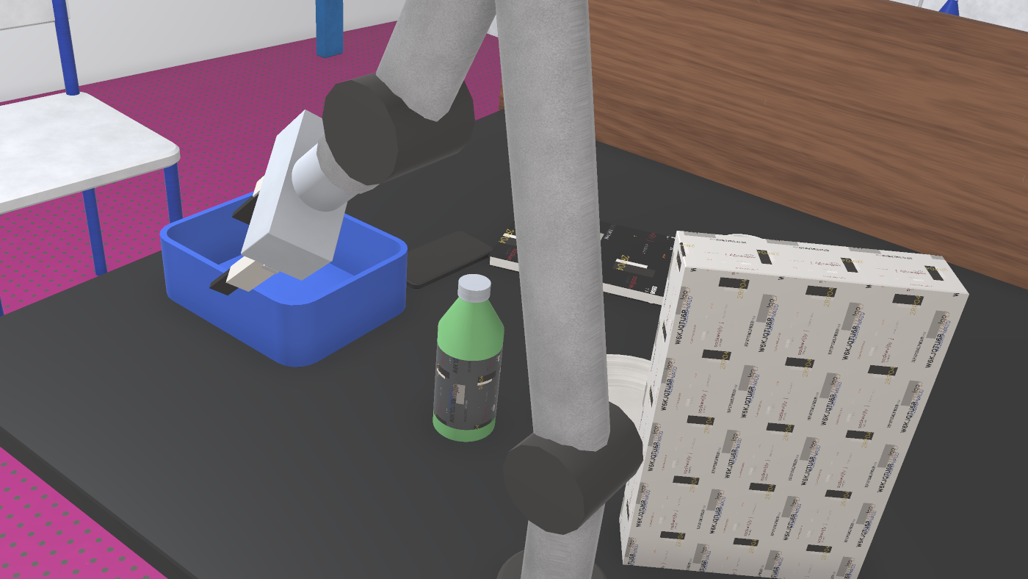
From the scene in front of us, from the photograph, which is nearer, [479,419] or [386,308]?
[479,419]

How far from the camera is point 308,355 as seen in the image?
1.02m

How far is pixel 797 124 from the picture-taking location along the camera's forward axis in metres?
1.42

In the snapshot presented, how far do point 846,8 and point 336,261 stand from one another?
0.77 m

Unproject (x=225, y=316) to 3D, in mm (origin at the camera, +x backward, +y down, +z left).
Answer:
(-1051, 29, 318)

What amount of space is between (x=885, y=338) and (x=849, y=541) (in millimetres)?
204

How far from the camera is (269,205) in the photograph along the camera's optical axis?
2.380 ft

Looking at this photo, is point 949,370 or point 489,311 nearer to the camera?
point 489,311

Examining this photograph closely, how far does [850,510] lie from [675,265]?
0.862ft

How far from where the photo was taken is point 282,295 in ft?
3.71

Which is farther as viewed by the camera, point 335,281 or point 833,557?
point 335,281

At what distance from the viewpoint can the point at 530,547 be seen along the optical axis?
0.71 m

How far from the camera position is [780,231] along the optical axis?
139.8cm

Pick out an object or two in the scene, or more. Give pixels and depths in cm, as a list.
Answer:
- bottle (468, 364): 89.2 cm

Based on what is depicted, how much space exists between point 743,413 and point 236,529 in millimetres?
437

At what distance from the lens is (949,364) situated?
1137 mm

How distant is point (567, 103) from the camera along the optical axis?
556mm

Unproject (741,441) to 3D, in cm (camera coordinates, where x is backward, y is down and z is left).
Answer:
(-74.7, 11.9, -17.8)
